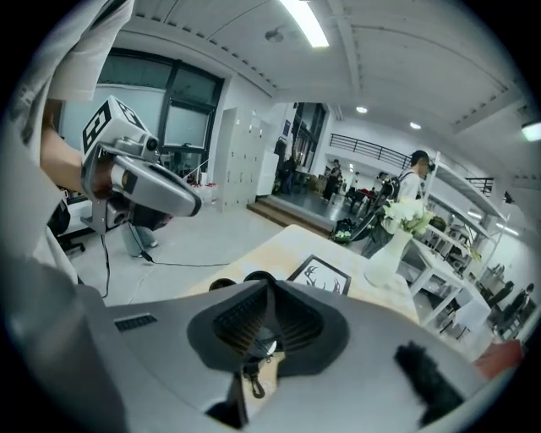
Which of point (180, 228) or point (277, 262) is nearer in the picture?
point (277, 262)

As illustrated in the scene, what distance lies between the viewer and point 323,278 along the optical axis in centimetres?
32.5

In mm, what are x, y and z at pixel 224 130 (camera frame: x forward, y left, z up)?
(1836, 854, 1483)

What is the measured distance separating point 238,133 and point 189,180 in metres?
1.256

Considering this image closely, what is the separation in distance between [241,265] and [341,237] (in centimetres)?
220.2

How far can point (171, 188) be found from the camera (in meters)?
0.102

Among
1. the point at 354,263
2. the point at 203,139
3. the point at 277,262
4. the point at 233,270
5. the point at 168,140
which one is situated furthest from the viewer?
the point at 203,139

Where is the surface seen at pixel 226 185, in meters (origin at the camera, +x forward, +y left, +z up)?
(2.132, 0.842, 0.565)

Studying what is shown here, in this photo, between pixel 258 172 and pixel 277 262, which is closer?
pixel 277 262

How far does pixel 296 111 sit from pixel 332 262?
4503 mm

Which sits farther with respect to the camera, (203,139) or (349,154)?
(349,154)

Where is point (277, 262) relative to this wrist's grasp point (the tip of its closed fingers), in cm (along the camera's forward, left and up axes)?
(25.6, -1.7, -8.1)

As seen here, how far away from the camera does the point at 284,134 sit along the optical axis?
128.72 inches

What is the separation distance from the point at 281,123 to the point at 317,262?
3.787 meters

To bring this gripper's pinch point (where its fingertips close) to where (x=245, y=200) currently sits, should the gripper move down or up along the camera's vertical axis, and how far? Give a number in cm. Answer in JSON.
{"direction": "up", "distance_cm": 42.7}

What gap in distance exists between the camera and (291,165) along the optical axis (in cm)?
337.2

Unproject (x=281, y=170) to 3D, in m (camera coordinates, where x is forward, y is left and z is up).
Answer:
(3.255, -0.199, 1.255)

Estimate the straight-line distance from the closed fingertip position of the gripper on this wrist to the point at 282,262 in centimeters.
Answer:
27.5

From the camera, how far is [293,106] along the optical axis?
10.071 feet

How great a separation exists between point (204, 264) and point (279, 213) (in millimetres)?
1762

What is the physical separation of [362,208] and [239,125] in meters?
4.261

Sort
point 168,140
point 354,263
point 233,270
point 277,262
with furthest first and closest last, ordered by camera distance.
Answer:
point 168,140
point 354,263
point 277,262
point 233,270

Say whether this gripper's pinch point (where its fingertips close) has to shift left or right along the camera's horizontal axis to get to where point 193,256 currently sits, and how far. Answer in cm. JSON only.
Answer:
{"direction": "left", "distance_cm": 90.5}

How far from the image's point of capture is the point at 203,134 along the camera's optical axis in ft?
6.559

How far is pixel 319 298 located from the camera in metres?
0.070

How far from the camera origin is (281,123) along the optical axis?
2.996m

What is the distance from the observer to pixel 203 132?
1.971 metres
